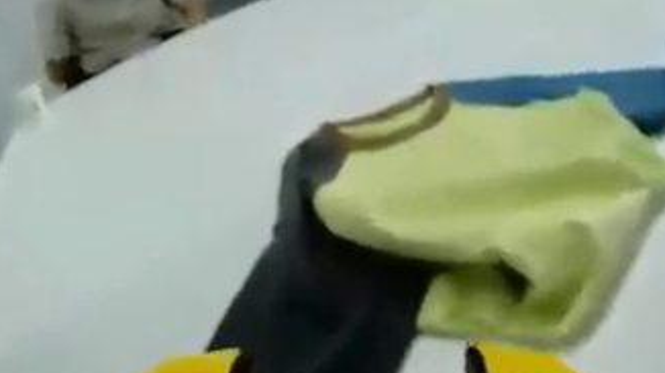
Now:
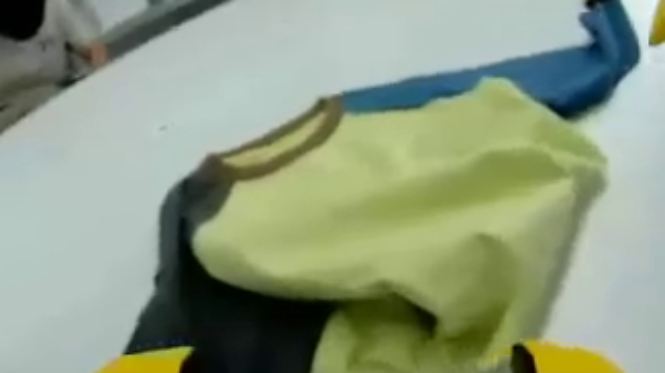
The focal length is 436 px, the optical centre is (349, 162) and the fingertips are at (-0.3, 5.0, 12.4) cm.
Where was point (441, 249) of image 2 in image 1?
[543, 231]
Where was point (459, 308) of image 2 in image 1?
[547, 282]
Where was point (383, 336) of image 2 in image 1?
[479, 297]
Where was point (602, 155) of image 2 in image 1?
out of view
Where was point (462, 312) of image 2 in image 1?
[547, 286]
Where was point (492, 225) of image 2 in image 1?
[583, 215]
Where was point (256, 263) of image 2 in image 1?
[374, 224]
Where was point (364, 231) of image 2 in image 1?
[474, 208]
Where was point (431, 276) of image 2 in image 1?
[533, 251]
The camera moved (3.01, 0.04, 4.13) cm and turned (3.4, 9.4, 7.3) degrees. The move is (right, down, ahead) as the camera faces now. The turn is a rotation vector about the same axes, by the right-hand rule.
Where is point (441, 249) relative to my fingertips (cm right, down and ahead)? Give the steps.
In image 1: (543, 231)
Lens distortion: too large to triangulate
Depth ≈ 17.7 cm
Right of the camera ≈ 3.9 cm
Down from the camera ≈ 3.7 cm
Offset = (right, down, depth) − fingertips = (3.9, 3.7, 17.7) − (-0.3, 5.0, 12.4) = (4.2, -1.3, 5.3) cm
Is that point where the fingertips would close? no
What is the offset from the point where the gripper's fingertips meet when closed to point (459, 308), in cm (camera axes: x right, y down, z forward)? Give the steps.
In image 1: (547, 282)
Lens distortion: large, but it mostly cancels out here
Without the rotation = (547, 282) rotated by (-3.4, -9.4, -7.3) degrees = (483, 281)
Shift in y = 281 − 308 = -27 px
Pixels from centre = 281 − 162 = 119 px
Depth = (focal length × move down − pixels from centre × move ahead) ÷ shift = (436 × 0.04 − 119 × 4.13) ÷ (-27) = (17.44 − 491.47) ÷ (-27) = -474.03 ÷ (-27) = 17.6 cm
Right of the camera ≈ 4.8 cm
Down from the camera ≈ 6.3 cm
Offset = (right, down, depth) − fingertips = (4.8, 6.3, 17.6) − (-0.3, 5.0, 12.4) = (5.1, 1.3, 5.2) cm
Is that point where the fingertips would close? no
